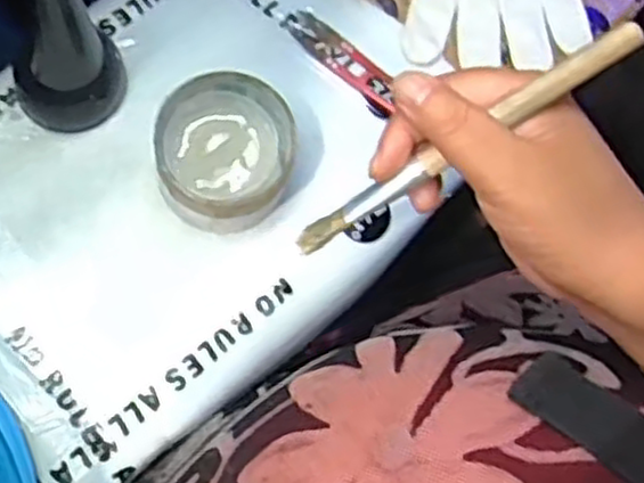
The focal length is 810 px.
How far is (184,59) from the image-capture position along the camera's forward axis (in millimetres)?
520

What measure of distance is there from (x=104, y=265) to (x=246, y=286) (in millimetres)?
87

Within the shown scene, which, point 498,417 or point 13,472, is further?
point 13,472

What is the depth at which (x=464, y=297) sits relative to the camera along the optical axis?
2.043 feet

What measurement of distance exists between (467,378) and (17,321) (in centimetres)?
26.6

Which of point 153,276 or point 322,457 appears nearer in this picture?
point 322,457

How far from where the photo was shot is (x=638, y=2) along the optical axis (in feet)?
1.958

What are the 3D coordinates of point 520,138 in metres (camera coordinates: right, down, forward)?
(0.075, -0.040, 0.319)

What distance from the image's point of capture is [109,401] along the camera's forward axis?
1.515 feet

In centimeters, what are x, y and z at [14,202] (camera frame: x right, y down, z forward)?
(-18.9, -2.4, 47.9)

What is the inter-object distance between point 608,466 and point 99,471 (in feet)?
0.897

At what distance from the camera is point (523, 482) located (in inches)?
11.56

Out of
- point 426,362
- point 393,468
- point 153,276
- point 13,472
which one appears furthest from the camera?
point 153,276

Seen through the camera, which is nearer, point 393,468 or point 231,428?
point 393,468

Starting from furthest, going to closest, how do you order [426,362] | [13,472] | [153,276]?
1. [153,276]
2. [13,472]
3. [426,362]

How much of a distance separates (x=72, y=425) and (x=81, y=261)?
0.095 meters

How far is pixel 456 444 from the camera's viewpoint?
30.8 centimetres

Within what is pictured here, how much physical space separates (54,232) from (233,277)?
0.112 metres

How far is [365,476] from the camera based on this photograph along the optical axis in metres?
0.307

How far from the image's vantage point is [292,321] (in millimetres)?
489

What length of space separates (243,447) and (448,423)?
0.291 ft

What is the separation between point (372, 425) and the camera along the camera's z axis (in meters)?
0.325

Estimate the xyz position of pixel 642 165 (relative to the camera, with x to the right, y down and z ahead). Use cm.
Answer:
(32.5, -8.1, 86.9)
